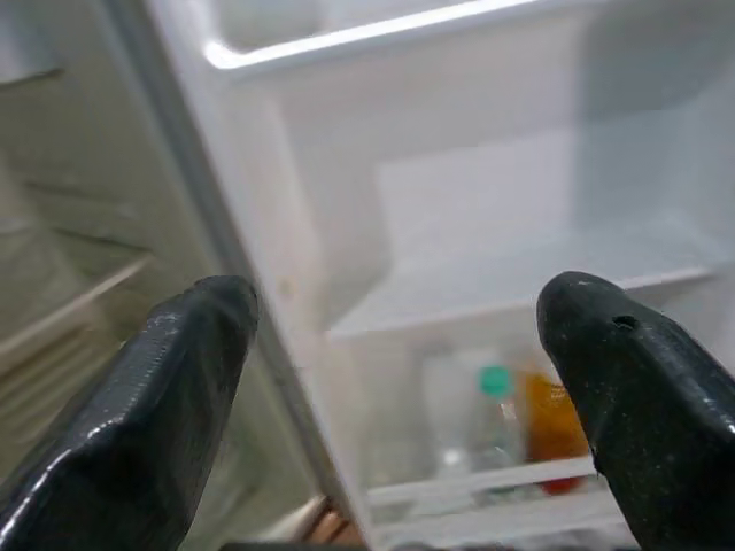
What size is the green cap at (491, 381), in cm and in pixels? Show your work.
True size ≈ 3.2 cm
Edge pixels: (479, 381), (512, 381)
Size in the image = 512 − 479 = 33 px
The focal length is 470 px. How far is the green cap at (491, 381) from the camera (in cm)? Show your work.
Depth = focal length × true size ÷ size in the image = 470 × 3.2 ÷ 33 = 45.6 cm
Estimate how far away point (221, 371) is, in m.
0.081
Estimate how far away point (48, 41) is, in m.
0.358
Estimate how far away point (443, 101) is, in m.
0.336
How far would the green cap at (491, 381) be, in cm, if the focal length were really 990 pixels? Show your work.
Depth = focal length × true size ÷ size in the image = 990 × 3.2 ÷ 33 = 96.0 cm
